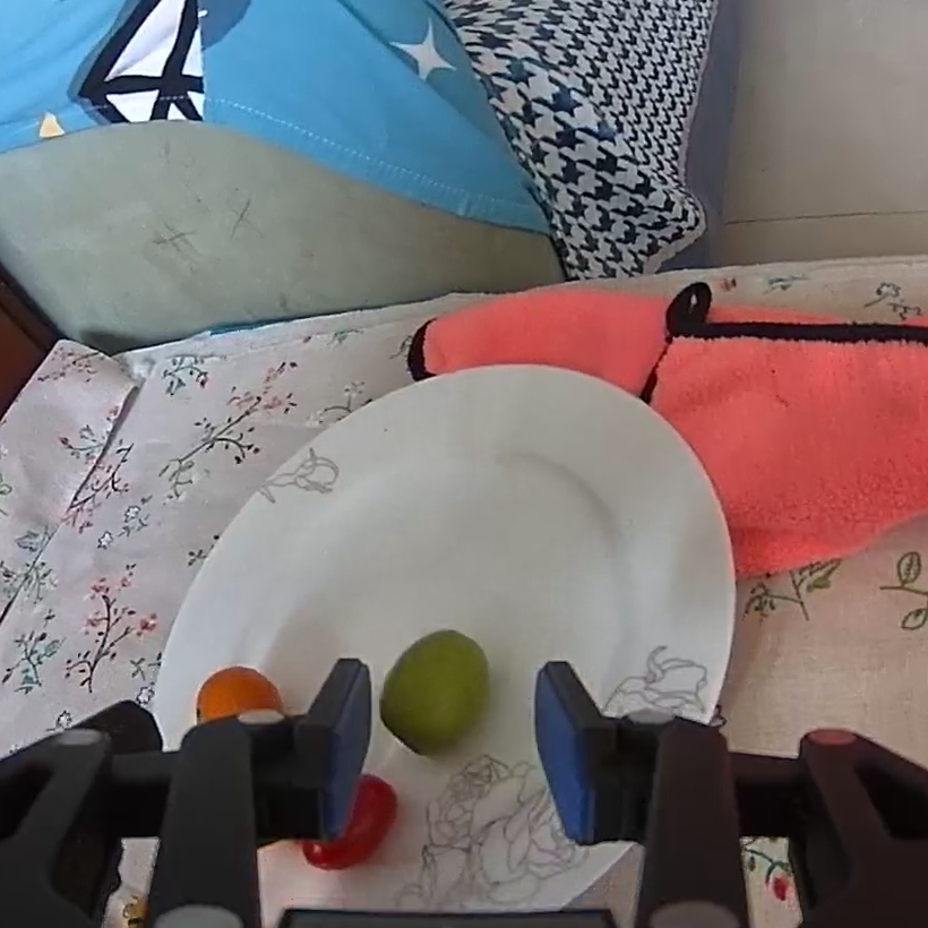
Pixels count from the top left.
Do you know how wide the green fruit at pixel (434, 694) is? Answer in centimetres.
3.5 cm.
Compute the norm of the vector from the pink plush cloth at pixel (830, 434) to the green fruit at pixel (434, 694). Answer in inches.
5.1 in.
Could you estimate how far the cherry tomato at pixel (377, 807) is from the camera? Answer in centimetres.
22.2 cm.
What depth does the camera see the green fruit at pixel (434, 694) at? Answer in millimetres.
229 mm.
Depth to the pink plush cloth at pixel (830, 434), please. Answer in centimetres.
21.3 cm.
